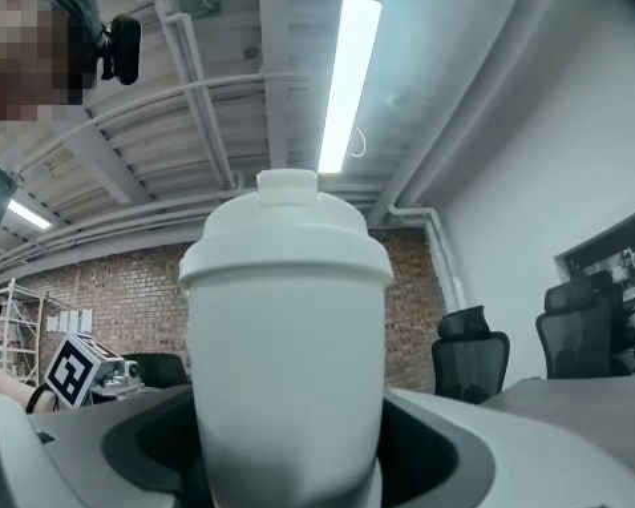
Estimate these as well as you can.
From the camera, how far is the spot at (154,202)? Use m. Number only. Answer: 1.64
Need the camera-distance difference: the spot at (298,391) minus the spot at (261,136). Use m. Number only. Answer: -1.71
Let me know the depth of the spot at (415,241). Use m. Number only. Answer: 2.51
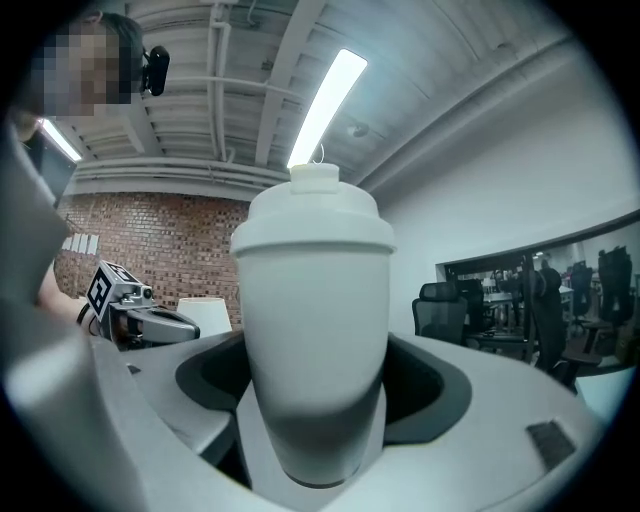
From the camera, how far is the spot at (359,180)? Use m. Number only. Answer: 1.66
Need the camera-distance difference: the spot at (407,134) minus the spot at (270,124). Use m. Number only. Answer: -0.15
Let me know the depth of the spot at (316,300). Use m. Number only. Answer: 0.05
